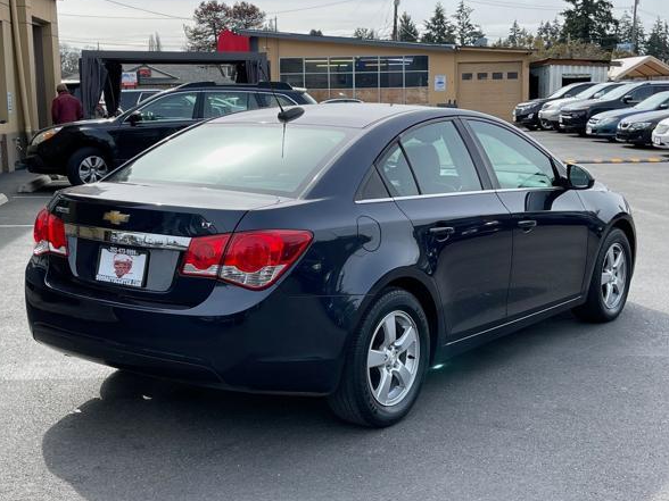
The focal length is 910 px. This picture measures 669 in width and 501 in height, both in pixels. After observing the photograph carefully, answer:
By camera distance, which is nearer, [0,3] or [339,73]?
[0,3]

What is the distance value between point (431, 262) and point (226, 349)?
1276mm

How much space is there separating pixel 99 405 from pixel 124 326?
3.03 feet

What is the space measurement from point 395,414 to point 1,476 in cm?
186

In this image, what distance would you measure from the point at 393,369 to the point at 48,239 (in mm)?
1863

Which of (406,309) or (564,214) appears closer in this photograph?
(406,309)

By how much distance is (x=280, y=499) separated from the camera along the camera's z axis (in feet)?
12.4

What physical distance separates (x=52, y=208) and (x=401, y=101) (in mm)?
39525

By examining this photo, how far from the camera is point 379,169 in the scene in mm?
4670

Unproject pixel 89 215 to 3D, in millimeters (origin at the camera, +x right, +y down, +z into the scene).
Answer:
(-1173, -169, 4376)

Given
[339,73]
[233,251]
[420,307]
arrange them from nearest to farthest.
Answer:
[233,251]
[420,307]
[339,73]

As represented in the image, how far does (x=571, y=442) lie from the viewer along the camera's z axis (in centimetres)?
439

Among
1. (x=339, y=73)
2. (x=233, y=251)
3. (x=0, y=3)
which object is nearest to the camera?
(x=233, y=251)

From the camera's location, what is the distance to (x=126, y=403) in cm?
488

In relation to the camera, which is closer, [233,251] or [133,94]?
[233,251]

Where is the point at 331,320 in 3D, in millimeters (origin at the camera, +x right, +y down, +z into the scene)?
(-13, 321, 4155)

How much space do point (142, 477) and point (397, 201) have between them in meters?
1.83

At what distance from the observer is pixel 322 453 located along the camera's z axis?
426 centimetres

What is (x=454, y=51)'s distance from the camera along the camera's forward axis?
145 feet

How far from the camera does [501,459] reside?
4.18 metres

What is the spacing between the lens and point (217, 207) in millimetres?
4107

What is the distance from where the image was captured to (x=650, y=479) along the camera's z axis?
3987 mm

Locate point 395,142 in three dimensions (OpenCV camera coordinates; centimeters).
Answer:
(32, -57, 486)
